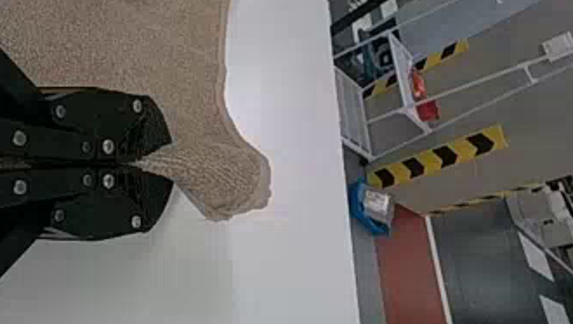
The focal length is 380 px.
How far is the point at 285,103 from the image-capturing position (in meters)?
0.427

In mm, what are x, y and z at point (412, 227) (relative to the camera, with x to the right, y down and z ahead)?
(924, 483, 2729)

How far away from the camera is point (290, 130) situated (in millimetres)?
415

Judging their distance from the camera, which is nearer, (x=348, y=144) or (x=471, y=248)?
(x=348, y=144)

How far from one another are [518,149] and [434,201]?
2.353 feet

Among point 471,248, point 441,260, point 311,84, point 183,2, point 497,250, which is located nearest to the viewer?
point 183,2

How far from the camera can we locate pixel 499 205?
17.508 ft

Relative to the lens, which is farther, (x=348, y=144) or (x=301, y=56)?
(x=348, y=144)

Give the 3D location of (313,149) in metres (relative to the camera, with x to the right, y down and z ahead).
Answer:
(0.031, -0.014, 0.433)

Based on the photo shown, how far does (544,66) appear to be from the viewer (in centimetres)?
179.4

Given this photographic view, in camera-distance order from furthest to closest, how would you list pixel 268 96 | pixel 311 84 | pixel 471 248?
pixel 471 248, pixel 311 84, pixel 268 96

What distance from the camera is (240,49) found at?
0.404 m

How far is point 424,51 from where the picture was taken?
7.657ft

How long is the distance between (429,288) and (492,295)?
1.505 meters

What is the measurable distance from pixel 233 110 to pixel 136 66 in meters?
0.101

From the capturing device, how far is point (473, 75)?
2051 mm

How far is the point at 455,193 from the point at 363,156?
68.3 centimetres

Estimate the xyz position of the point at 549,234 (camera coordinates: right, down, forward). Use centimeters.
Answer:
(498.2, 138.1, 689.7)

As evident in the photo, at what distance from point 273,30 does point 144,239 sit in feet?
1.039

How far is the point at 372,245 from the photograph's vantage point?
2.196 metres

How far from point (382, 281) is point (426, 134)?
0.876 metres

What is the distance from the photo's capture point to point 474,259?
3.610 meters

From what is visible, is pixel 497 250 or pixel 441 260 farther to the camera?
pixel 497 250
